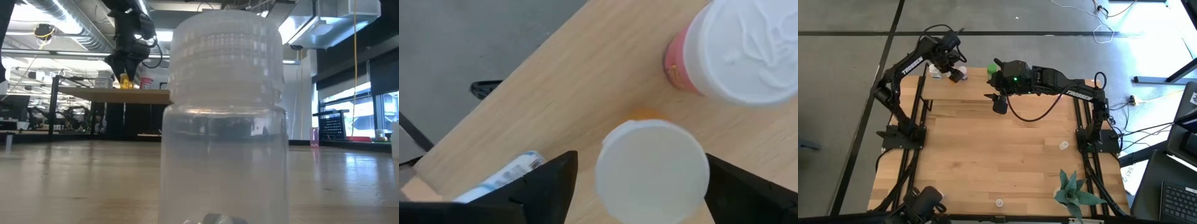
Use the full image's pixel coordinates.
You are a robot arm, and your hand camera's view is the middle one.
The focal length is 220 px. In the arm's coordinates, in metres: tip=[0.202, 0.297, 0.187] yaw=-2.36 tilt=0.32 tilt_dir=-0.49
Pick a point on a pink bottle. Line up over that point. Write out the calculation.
Pink bottle: pixel (753, 47)
Spot straight below the gripper: (638, 162)
Offset right in the image ~ 0.034 m
Offset up in the image ~ 0.044 m
Image right, in the arm's axes = (cos(yaw), sin(yaw)) = (cos(-2.36), sin(-2.36)) = (-0.710, -0.704)
Image up, in the arm's axes = (-sin(yaw), cos(yaw)) = (0.704, -0.710)
Move = offset right * image right + offset up * image up = 0.034 * (-0.710, -0.704) + 0.044 * (0.704, -0.710) = (0.007, -0.055) m
Target = tip + move = (0.202, 0.297) + (0.007, -0.055) = (0.209, 0.242) m
Length of the move = sqrt(0.007**2 + (-0.055)**2) = 0.055 m
Lined up before the move (within 0.02 m)? 0.055 >= 0.02, so no
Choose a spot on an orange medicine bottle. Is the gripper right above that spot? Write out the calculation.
Orange medicine bottle: pixel (650, 173)
Spot straight below the gripper: (638, 162)
Offset right in the image ~ 0.005 m
Offset up in the image ~ 0.002 m
Image right, in the arm's axes = (cos(yaw), sin(yaw)) = (cos(-2.36), sin(-2.36)) = (-0.710, -0.704)
Image up, in the arm's axes = (-sin(yaw), cos(yaw)) = (0.704, -0.710)
Move = offset right * image right + offset up * image up = 0.005 * (-0.710, -0.704) + 0.002 * (0.704, -0.710) = (-0.002, -0.005) m
Target = tip + move = (0.202, 0.297) + (-0.002, -0.005) = (0.200, 0.292) m
Length of the move = sqrt((-0.002)**2 + (-0.005)**2) = 0.005 m
Lined up (within 0.02 m)? 0.005 < 0.02, so yes
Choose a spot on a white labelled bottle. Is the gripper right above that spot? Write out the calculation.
White labelled bottle: pixel (501, 177)
Spot straight below the gripper: (638, 162)
Offset right in the image ~ -0.068 m
Offset up in the image ~ -0.007 m
Image right, in the arm's axes = (cos(yaw), sin(yaw)) = (cos(-2.36), sin(-2.36)) = (-0.710, -0.704)
Image up, in the arm's axes = (-sin(yaw), cos(yaw)) = (0.704, -0.710)
Move = offset right * image right + offset up * image up = -0.068 * (-0.710, -0.704) + (-0.007) * (0.704, -0.710) = (0.043, 0.053) m
Target = tip + move = (0.202, 0.297) + (0.043, 0.053) = (0.245, 0.350) m
Length of the move = sqrt(0.043**2 + 0.053**2) = 0.068 m
Lined up (within 0.02 m)? 0.068 >= 0.02, so no
